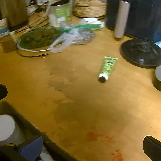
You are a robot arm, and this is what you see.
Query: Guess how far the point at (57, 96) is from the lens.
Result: Roughly 13 inches.
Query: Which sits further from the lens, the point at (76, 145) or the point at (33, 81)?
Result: The point at (33, 81).
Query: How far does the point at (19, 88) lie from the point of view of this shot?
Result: Roughly 14 inches.
